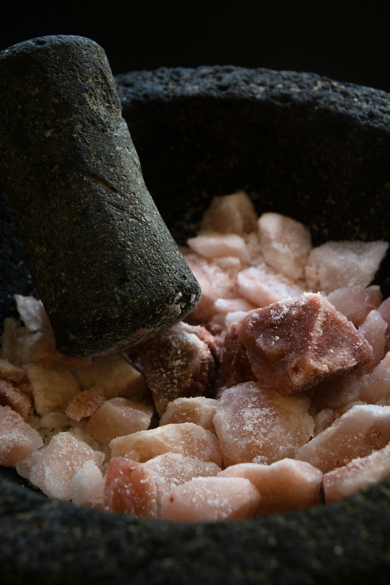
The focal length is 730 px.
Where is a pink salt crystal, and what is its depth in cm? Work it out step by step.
Position in the image: (301, 343)
Edges: (241, 340), (368, 344)
Span in the image = sqrt((368 - 241)^2 + (344 - 340)^2) = 127 px
Real span ≈ 3.3 cm
Distance = focal length * real span / span in the image = 730 * 3.3 / 127 = 19.0 cm
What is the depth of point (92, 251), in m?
0.19
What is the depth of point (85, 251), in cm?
19.4
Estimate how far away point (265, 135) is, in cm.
25.2
